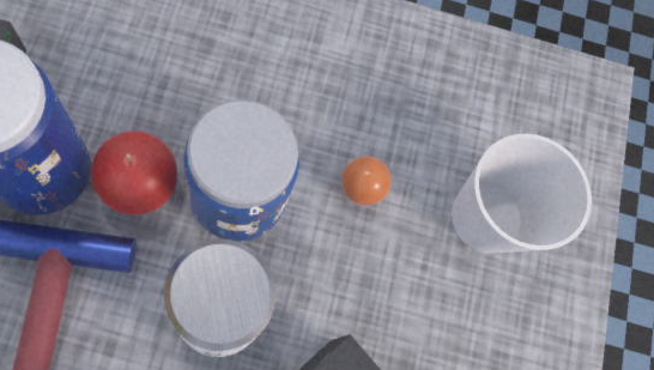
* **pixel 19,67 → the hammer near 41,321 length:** 183mm.
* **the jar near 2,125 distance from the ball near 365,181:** 260mm.
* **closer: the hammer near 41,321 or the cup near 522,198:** The hammer.
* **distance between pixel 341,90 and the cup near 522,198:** 177mm.
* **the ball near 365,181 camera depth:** 489mm.
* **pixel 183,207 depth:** 497mm.
